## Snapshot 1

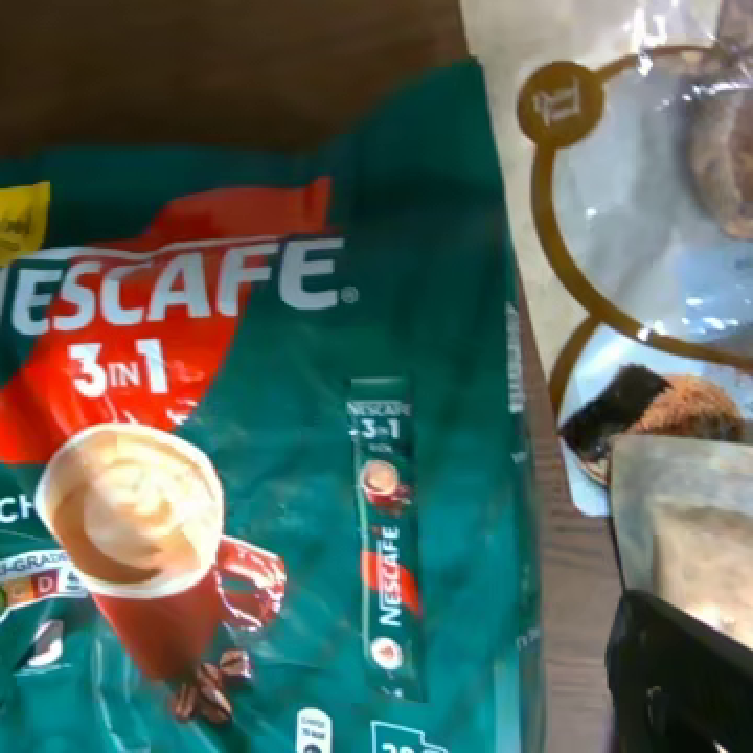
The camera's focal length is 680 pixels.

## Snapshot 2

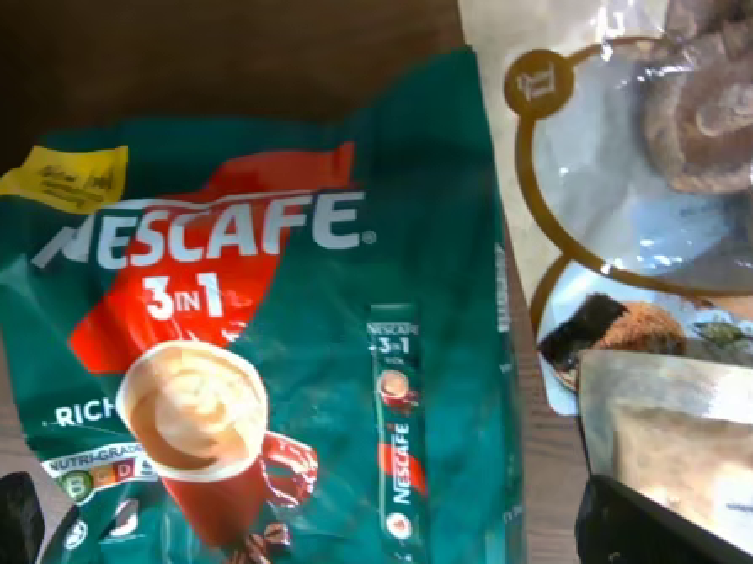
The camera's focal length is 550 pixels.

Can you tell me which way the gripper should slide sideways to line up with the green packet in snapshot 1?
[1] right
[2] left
2
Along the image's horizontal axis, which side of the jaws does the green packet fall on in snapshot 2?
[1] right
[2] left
2
